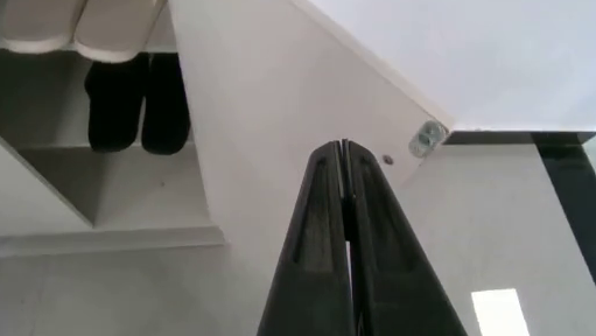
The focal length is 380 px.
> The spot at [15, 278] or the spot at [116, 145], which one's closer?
spot at [116, 145]
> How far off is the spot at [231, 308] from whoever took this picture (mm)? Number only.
986
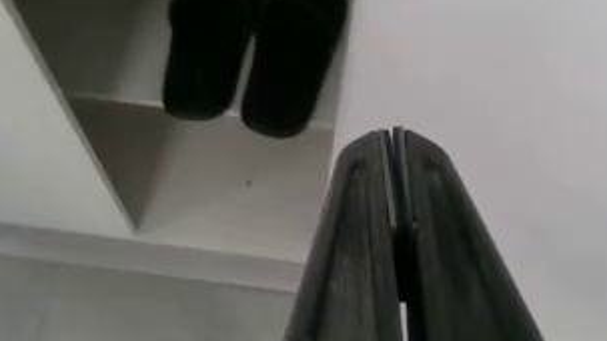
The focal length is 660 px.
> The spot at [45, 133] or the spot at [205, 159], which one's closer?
spot at [45, 133]
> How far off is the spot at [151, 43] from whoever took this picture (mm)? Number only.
765
